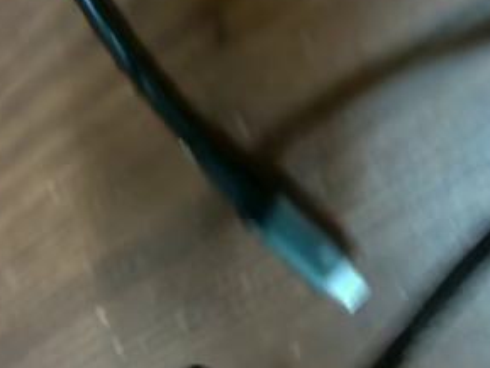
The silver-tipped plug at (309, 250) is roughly 1.1 cm across.
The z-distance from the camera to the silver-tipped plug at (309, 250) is 12.0 cm.
